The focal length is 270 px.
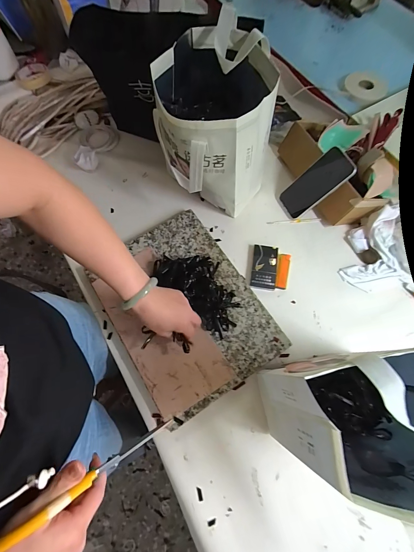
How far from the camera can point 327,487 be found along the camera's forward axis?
47.2 centimetres

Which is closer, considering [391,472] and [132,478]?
[391,472]

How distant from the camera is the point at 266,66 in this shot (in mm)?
457

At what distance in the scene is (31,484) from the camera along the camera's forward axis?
235 millimetres

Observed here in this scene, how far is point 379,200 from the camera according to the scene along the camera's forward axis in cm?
58.6

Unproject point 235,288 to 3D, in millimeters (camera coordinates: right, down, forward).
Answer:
(59, 25, 578)

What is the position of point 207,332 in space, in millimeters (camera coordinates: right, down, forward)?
(0, 112, 544)

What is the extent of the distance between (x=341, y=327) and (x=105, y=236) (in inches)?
19.17

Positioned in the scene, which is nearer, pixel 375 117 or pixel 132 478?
pixel 375 117

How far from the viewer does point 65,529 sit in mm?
262

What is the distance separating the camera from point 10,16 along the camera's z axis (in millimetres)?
797

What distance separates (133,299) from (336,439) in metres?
0.299

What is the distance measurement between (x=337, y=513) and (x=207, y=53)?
2.725 feet

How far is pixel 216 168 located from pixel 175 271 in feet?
0.681

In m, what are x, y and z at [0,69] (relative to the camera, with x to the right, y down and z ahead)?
(-0.565, -0.565, 0.750)

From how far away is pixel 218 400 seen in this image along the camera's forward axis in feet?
1.729

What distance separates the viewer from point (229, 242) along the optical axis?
64.1cm

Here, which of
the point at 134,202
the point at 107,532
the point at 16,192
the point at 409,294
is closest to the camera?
the point at 16,192

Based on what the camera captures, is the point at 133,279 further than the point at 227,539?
No

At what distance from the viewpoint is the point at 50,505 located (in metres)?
0.258

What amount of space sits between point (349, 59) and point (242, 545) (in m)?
1.234

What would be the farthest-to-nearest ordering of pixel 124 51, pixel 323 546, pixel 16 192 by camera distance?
pixel 124 51 > pixel 323 546 > pixel 16 192

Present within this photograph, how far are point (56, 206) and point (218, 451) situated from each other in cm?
47.8
